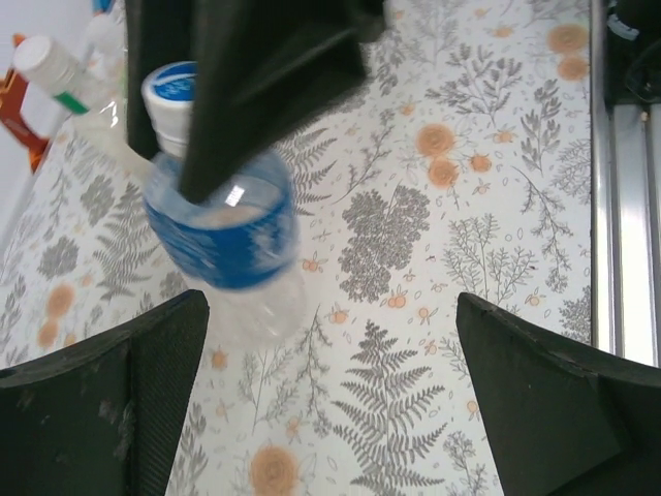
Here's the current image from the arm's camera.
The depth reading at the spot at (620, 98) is 38.8 cm.
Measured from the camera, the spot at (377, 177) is 43.7 cm away.
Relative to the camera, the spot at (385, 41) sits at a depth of 49.7 cm.
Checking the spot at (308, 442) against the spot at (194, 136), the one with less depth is the spot at (194, 136).
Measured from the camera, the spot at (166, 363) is 11.4 cm away.
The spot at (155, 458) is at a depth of 10.8 cm.
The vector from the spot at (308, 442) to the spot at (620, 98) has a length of 44.1 cm.
